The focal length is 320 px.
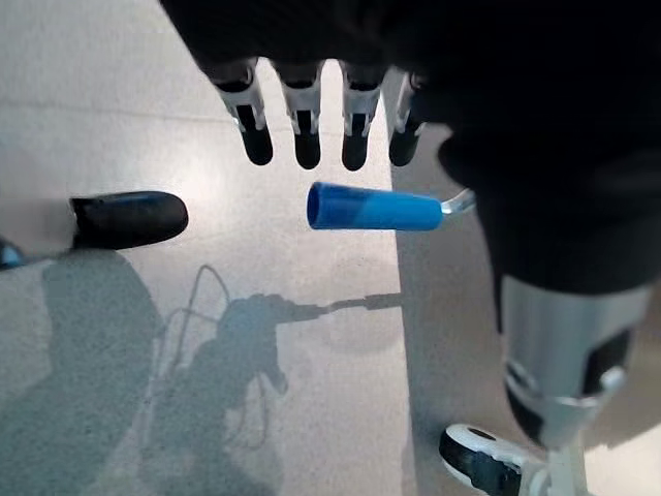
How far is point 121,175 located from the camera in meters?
0.397

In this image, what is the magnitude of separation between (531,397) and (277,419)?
0.393 m

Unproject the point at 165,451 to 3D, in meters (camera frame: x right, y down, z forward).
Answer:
(-0.201, 0.216, 0.377)

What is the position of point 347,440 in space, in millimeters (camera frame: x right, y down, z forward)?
(14, 256, 474)

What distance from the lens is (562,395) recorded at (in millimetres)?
99

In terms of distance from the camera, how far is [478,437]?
488mm

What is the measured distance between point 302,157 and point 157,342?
0.333 m

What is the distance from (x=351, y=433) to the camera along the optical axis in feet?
1.567

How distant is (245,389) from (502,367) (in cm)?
47.4

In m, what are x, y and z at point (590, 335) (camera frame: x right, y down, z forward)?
(0.053, 0.015, 0.068)

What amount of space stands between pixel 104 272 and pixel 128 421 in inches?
6.75

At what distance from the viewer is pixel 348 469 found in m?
0.472

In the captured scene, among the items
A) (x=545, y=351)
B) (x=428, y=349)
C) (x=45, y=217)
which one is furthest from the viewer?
(x=428, y=349)

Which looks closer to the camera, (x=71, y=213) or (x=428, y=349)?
(x=71, y=213)

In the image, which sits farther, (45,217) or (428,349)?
(428,349)

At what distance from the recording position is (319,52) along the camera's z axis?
0.062m

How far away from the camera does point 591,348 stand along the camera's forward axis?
0.086 metres

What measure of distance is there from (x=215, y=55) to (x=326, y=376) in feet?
1.476

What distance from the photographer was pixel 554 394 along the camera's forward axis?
0.100 meters

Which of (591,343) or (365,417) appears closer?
(591,343)

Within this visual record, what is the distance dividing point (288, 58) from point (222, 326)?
395 mm

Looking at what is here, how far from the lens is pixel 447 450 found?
1.664ft

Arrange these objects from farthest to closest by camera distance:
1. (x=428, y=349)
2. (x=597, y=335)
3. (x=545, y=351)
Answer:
(x=428, y=349), (x=545, y=351), (x=597, y=335)
